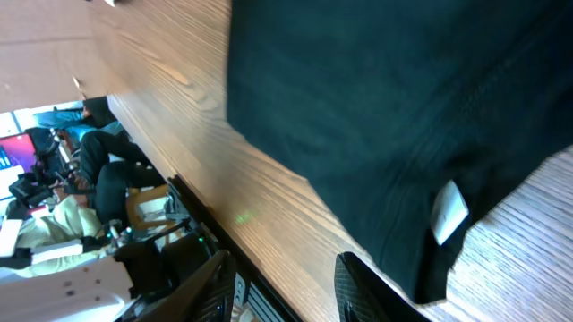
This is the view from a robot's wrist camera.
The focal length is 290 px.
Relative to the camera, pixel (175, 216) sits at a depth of 51.2cm.
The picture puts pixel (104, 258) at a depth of 33.6cm.
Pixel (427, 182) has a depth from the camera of 18.7cm.
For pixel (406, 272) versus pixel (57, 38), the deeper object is pixel (57, 38).
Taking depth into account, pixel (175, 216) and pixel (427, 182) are 44.0cm apart.
